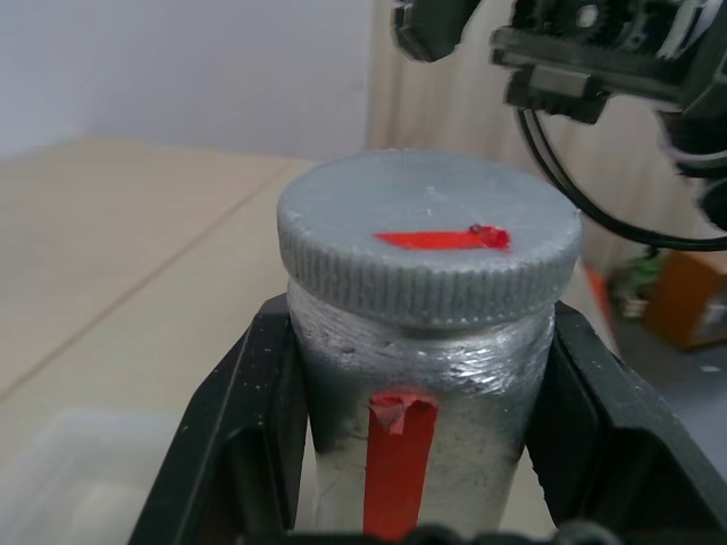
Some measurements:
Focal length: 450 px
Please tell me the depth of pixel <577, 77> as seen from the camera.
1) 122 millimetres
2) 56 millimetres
1
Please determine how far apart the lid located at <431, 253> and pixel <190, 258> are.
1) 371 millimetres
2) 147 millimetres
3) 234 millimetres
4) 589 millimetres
1
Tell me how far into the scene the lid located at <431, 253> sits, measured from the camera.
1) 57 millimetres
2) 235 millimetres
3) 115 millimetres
1
